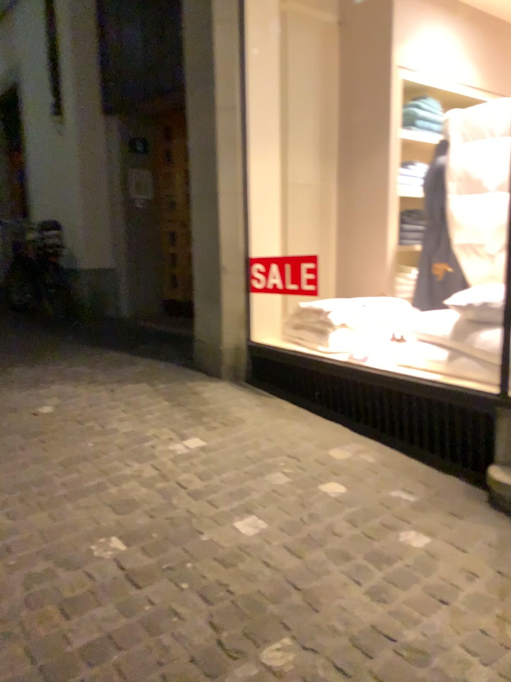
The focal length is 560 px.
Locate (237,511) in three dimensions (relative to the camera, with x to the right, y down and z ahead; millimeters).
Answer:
(-71, 718, 2250)

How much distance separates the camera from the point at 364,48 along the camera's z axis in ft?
13.1

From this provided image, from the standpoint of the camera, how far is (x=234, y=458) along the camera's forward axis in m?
2.72

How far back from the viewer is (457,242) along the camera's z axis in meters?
3.57

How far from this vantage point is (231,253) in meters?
3.91

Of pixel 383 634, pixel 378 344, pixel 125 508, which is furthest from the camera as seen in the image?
pixel 378 344

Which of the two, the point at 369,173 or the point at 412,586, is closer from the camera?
the point at 412,586

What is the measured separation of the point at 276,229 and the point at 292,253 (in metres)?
0.27

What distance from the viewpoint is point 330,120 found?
4.34 m

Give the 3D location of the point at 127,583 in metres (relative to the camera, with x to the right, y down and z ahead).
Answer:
(-0.41, 0.81, 1.82)

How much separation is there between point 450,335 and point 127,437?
1.76 meters

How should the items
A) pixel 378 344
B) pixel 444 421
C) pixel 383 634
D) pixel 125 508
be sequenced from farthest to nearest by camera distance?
pixel 378 344
pixel 444 421
pixel 125 508
pixel 383 634

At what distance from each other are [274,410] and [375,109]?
2.33 m

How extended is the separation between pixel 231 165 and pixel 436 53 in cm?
185

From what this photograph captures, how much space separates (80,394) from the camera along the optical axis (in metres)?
3.60

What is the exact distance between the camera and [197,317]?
3.90m

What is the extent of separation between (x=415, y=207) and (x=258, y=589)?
12.6 feet

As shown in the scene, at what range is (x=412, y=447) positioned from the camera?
9.45 feet

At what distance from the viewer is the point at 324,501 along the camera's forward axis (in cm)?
235

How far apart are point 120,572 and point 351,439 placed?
149 cm

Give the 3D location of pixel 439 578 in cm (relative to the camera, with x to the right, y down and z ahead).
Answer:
(62, 82, 186)

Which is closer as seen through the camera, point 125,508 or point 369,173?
point 125,508
